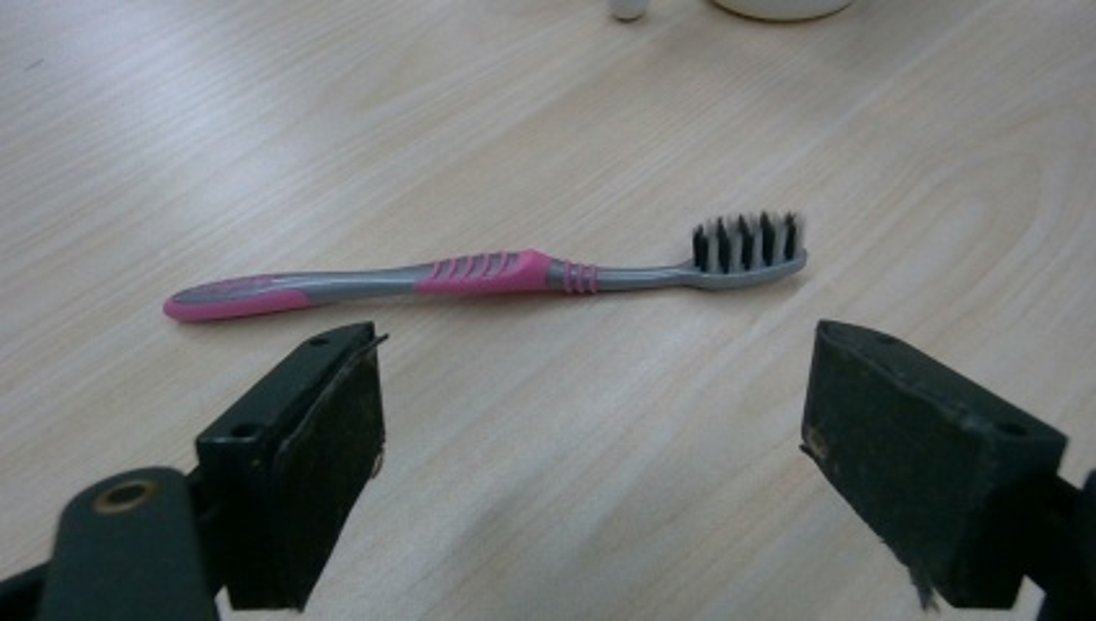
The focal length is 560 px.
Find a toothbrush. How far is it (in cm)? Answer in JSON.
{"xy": [748, 247], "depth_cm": 15.2}
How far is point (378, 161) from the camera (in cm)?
20.0
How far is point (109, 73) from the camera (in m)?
0.250
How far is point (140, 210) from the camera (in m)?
0.200
